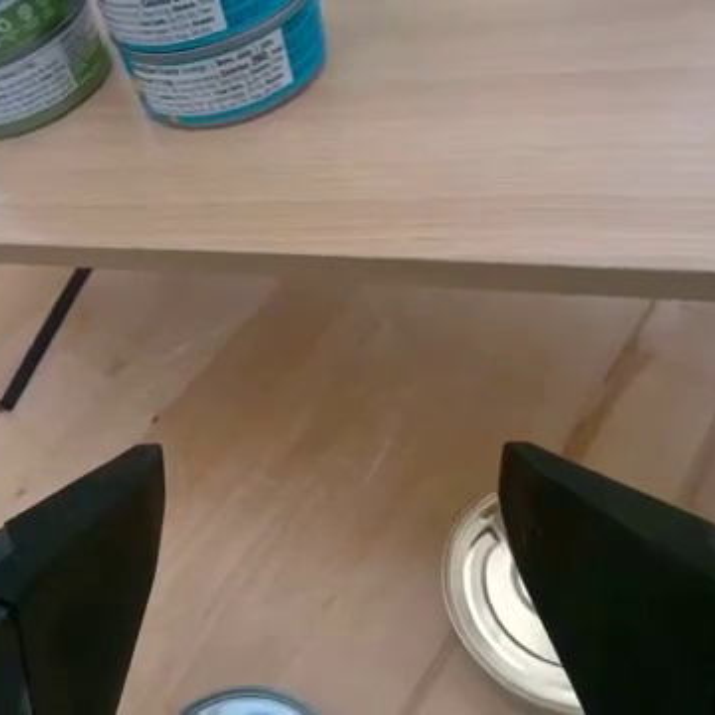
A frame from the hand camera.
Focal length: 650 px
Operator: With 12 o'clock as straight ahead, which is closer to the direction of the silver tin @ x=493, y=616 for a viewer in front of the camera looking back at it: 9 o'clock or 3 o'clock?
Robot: 9 o'clock
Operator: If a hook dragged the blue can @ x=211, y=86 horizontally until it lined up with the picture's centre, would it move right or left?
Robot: right
